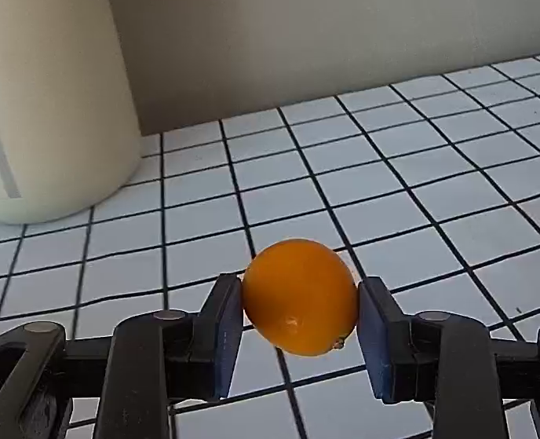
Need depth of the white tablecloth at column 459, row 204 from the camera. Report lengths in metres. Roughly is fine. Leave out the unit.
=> 0.32
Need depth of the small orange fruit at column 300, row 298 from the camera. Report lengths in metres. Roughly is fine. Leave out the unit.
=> 0.14
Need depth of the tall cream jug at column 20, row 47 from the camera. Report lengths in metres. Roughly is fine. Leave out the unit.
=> 0.31
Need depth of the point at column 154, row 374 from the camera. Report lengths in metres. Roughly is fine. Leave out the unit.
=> 0.08
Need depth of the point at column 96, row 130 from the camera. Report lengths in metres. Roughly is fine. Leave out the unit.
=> 0.36
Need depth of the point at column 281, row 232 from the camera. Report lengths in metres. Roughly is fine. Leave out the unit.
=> 0.32
